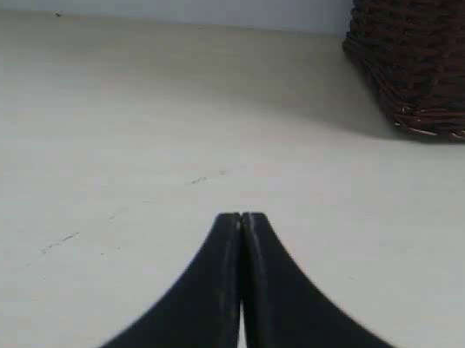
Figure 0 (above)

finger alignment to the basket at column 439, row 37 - 19 cm to the right; 1 cm up
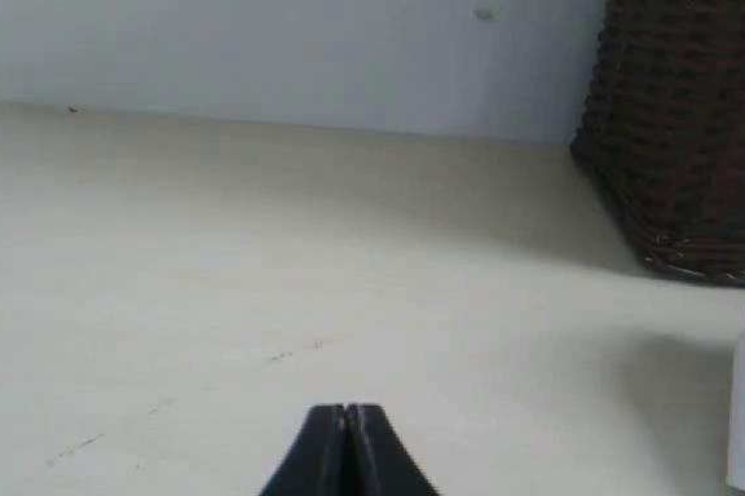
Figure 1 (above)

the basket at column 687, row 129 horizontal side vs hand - Right
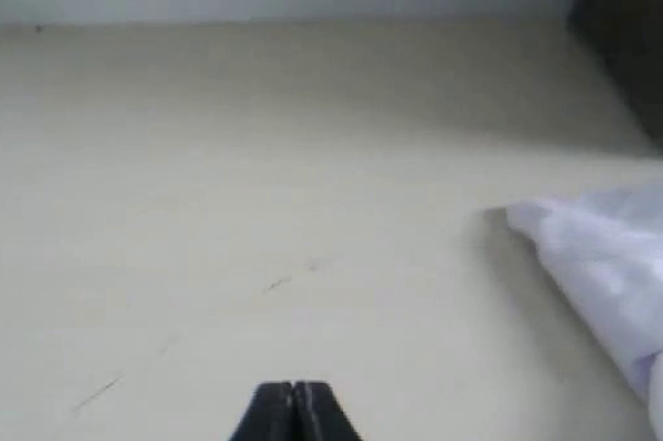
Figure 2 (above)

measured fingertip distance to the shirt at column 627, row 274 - 27 cm
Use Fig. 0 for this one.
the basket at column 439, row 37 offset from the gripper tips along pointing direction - 31 cm
